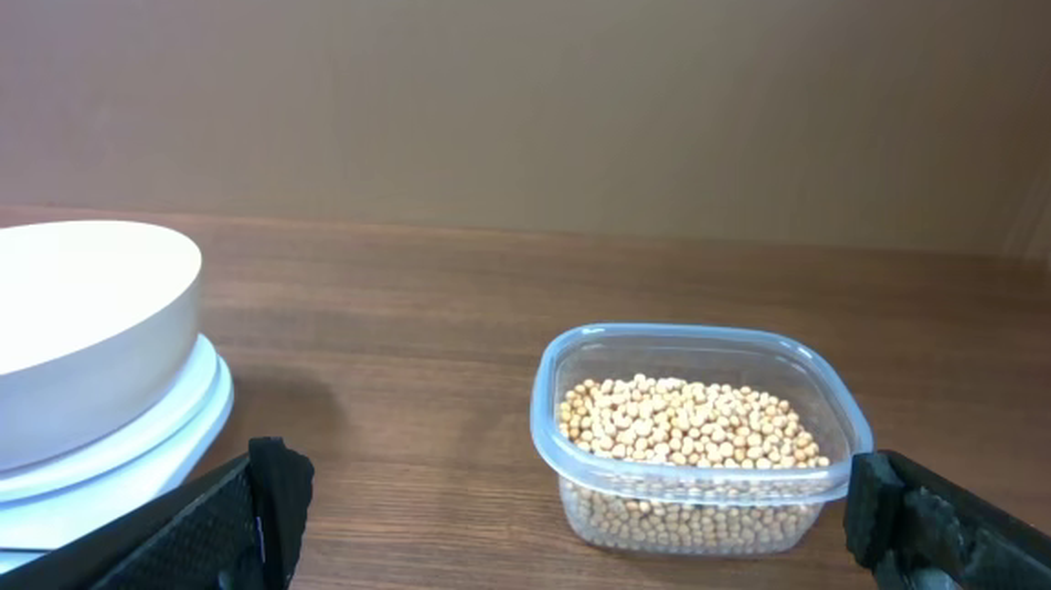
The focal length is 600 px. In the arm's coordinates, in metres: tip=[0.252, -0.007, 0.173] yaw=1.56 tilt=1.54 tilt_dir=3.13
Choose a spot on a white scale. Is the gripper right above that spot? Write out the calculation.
White scale: at (70, 492)
Where the gripper would land: below the picture
Error right in the picture ≈ -0.229 m
Error up in the picture ≈ 0.125 m
Picture right, in the arm's axes = (cos(yaw), sin(yaw)) = (cos(1.56), sin(1.56)) = (0.011, 1.000)
Picture up, in the arm's axes = (-sin(yaw), cos(yaw)) = (-1.000, 0.011)
Move = error right × picture right + error up × picture up = -0.229 × (0.011, 1.000) + 0.125 × (-1.000, 0.011) = (-0.128, -0.228) m
New position = tip + move = (0.252, -0.007) + (-0.128, -0.228) = (0.124, -0.235) m
Length of the move = √((-0.128)² + (-0.228)²) = 0.261 m
Lined up (within 0.02 m)? 0.261 ≥ 0.02, so no
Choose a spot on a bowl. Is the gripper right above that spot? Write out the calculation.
Bowl: at (655, 508)
Where the gripper would land: below the picture
Error right in the picture ≈ 0.042 m
Error up in the picture ≈ 0.116 m
Picture right, in the arm's axes = (cos(yaw), sin(yaw)) = (cos(1.56), sin(1.56)) = (0.011, 1.000)
Picture up, in the arm's axes = (-sin(yaw), cos(yaw)) = (-1.000, 0.011)
Move = error right × picture right + error up × picture up = 0.042 × (0.011, 1.000) + 0.116 × (-1.000, 0.011) = (-0.116, 0.043) m
New position = tip + move = (0.252, -0.007) + (-0.116, 0.043) = (0.136, 0.036) m
Length of the move = √((-0.116)² + 0.043²) = 0.124 m
Lined up (within 0.02 m)? 0.124 ≥ 0.02, so no
